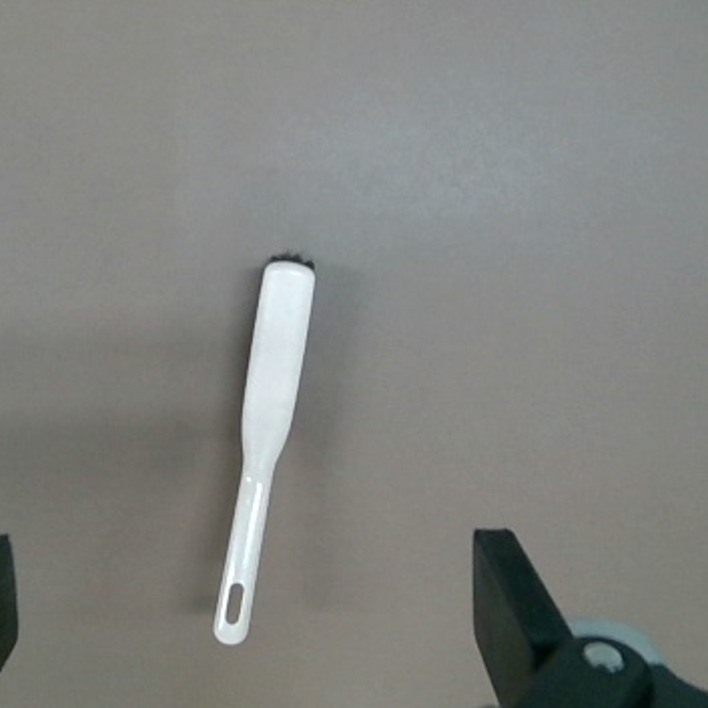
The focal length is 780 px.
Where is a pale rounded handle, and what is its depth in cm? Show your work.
Position in the image: (253, 494)
Edges: (228, 644), (255, 478)
Size in pixels = √((255 - 228)² + (644 - 478)²) = 168 px
Actual size ≈ 12.9 cm
Distance from the camera = focal length × actual size / size in pixels = 780 × 12.9 / 168 = 59.9 cm
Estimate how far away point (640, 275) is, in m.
0.625
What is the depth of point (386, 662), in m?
0.645
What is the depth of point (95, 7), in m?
0.613
